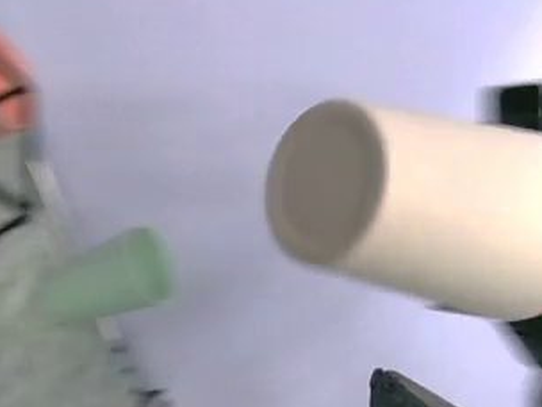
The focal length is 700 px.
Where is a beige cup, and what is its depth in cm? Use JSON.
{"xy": [464, 216], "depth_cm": 26.2}
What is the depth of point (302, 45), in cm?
76.0
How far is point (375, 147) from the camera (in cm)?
24.8
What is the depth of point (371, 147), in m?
0.25
